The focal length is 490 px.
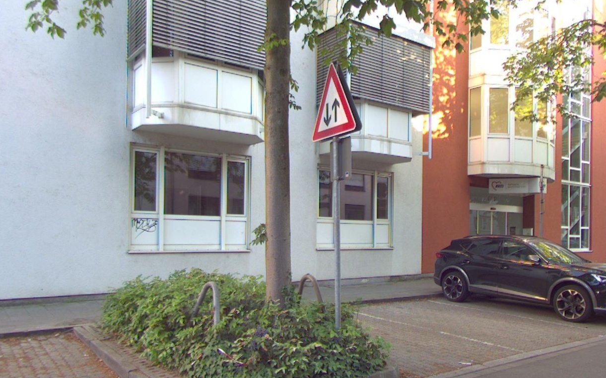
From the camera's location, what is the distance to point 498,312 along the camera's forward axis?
30.2ft

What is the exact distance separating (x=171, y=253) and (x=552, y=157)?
16.6 metres

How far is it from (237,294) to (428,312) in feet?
16.3

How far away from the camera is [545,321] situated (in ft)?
27.8

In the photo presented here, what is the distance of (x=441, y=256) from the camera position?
11471 mm

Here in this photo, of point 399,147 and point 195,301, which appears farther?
point 399,147

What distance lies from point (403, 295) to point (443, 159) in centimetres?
647

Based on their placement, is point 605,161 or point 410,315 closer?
point 410,315

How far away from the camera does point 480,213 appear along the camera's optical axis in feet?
68.9

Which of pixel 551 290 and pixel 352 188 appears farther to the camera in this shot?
pixel 352 188

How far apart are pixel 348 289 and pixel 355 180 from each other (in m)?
6.15

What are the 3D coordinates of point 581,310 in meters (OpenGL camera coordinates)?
(5.07, -2.12, -8.68)

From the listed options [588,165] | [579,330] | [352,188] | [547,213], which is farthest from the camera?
[588,165]

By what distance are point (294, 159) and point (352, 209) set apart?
505 cm

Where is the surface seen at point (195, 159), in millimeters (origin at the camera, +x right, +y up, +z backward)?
(-3164, 836, -14648)

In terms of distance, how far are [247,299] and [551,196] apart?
18.2 metres

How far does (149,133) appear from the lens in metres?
10.2

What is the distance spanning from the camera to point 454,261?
1104 centimetres

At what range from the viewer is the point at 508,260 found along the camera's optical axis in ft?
32.9

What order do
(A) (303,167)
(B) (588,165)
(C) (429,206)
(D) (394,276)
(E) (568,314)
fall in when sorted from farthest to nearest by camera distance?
(B) (588,165) > (C) (429,206) > (D) (394,276) > (A) (303,167) > (E) (568,314)

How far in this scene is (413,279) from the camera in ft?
45.1

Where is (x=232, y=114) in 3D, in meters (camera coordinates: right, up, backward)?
(-1.42, 1.43, -10.01)

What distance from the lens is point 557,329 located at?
7.80 metres
